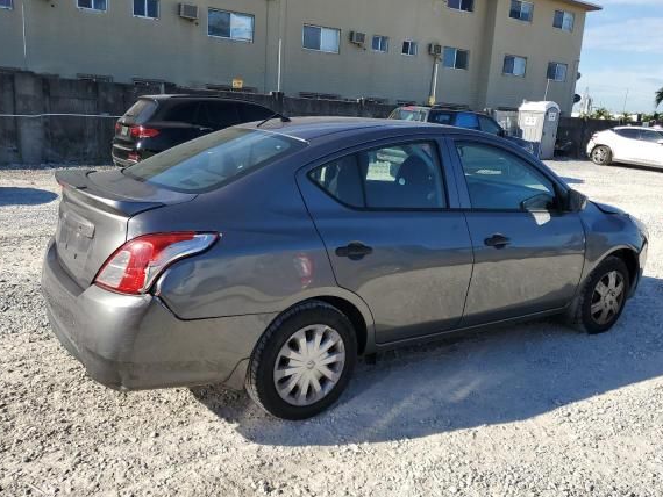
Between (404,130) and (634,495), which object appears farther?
(404,130)

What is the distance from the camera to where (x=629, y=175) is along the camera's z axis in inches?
760

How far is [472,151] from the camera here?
13.1 feet

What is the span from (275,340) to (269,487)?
71 cm

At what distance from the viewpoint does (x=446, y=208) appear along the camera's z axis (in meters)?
3.79

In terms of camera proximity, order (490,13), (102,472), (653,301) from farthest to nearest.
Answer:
(490,13)
(653,301)
(102,472)

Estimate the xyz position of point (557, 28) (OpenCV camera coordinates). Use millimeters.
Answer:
(11392, -11095, 30613)

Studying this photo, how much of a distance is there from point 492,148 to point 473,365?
1.50 m

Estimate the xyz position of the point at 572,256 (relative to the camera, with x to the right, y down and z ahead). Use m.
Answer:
(1.76, 0.06, 4.40)

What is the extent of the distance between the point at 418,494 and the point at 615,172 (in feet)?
65.4

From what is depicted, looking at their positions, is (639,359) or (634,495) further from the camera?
(639,359)

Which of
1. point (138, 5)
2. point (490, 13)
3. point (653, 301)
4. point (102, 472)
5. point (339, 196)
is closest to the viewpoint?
point (102, 472)

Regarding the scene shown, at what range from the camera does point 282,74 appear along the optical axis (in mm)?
22873

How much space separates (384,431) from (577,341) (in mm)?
2160

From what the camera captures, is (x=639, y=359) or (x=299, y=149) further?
(x=639, y=359)

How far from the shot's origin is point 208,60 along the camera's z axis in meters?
21.3

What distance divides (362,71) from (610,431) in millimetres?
23160

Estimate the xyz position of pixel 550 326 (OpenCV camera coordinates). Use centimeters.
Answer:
(181, 65, 498)

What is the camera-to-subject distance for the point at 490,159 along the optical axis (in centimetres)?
416

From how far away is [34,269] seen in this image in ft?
18.3

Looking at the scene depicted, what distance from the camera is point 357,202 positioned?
11.3 feet

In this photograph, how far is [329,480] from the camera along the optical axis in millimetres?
2876

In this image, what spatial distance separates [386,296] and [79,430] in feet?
5.86
